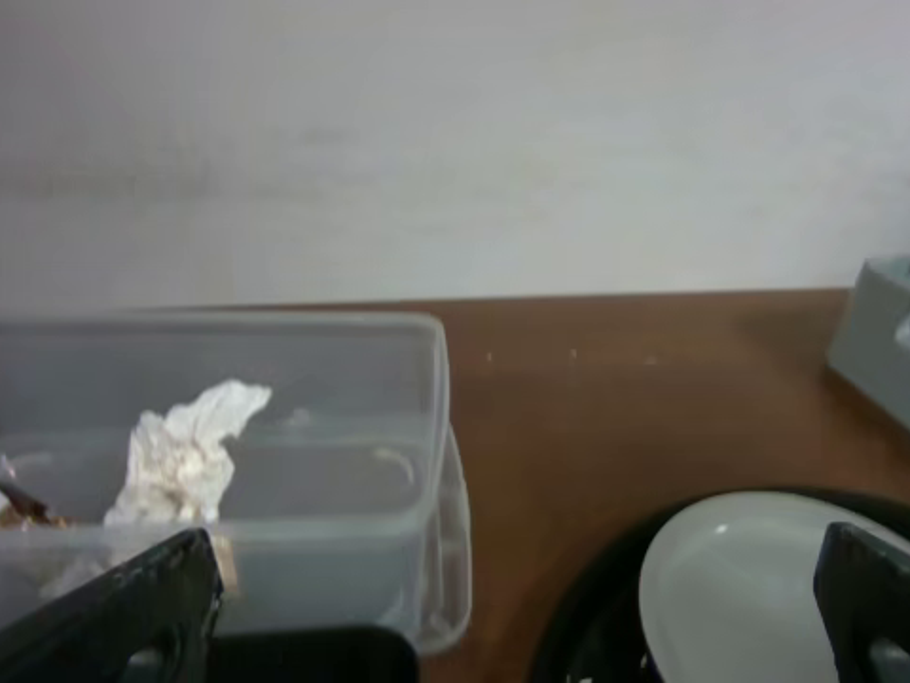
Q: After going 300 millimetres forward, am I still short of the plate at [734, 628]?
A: No
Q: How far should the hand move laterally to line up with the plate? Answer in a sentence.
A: The horizontal offset in the image from the tool tip to the plate is 114 millimetres right.
